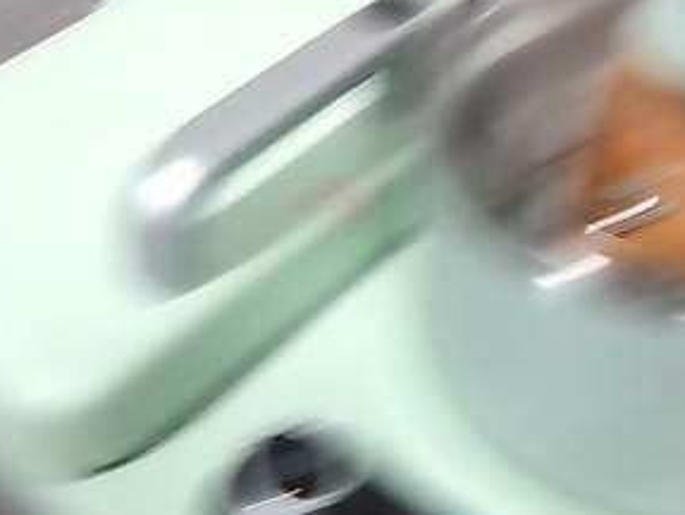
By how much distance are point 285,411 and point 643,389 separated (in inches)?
4.49

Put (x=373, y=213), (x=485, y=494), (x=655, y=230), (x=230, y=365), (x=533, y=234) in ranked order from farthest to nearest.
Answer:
(x=373, y=213)
(x=230, y=365)
(x=485, y=494)
(x=655, y=230)
(x=533, y=234)

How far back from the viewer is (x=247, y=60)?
1.358ft

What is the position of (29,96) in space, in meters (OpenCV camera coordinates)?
(-0.118, -0.061, 0.406)

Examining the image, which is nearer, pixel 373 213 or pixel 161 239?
pixel 161 239

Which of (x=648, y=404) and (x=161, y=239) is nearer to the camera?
(x=648, y=404)

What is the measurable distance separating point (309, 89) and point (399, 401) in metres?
0.100

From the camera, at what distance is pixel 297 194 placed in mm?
348

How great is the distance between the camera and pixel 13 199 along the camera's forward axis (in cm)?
35.9

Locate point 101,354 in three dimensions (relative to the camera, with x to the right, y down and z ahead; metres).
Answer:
(-0.069, 0.028, 0.306)

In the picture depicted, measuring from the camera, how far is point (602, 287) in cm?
24.5

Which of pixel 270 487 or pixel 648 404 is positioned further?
pixel 270 487

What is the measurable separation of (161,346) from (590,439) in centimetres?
12.3

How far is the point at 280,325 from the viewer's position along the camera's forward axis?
1.134 feet

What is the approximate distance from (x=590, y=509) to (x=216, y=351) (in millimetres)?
118

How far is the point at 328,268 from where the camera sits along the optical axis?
0.354 meters

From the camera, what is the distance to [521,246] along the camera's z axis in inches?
10.05

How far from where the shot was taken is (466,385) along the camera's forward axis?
30.7 centimetres

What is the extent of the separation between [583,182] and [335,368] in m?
0.095

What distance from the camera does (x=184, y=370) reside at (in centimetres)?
31.8

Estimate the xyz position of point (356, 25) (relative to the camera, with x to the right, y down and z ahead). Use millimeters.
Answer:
(4, -74, 348)

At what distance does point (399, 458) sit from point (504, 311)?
6.7cm

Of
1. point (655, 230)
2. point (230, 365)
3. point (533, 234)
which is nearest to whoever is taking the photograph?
point (533, 234)
